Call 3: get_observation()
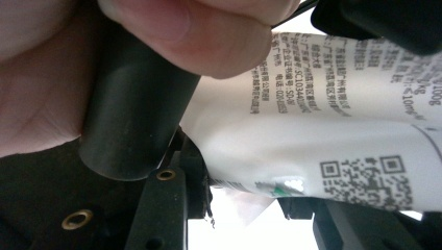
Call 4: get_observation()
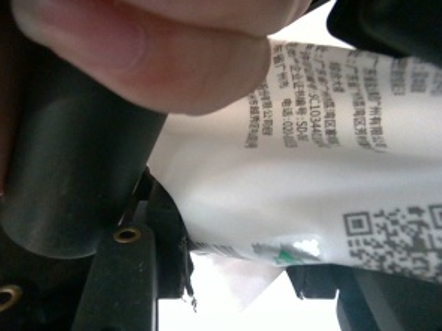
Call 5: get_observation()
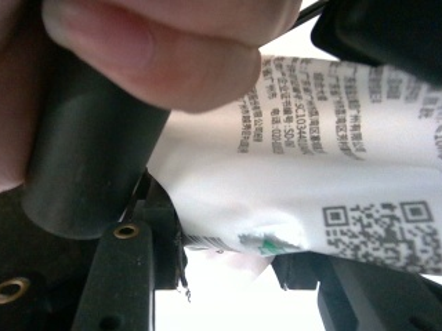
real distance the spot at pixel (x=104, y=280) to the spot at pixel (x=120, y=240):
0.015 meters
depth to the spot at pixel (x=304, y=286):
0.082 meters
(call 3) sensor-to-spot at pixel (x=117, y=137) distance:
0.080 meters
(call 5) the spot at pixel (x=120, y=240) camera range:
0.072 meters
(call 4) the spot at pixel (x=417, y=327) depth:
0.053 meters
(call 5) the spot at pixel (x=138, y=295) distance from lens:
0.054 meters
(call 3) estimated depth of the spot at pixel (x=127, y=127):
0.078 meters
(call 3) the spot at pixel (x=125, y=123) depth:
0.078 meters
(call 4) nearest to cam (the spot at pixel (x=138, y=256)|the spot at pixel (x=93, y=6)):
the spot at pixel (x=93, y=6)
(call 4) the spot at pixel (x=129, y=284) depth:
0.058 meters
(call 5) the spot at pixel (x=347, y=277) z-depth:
0.065 meters
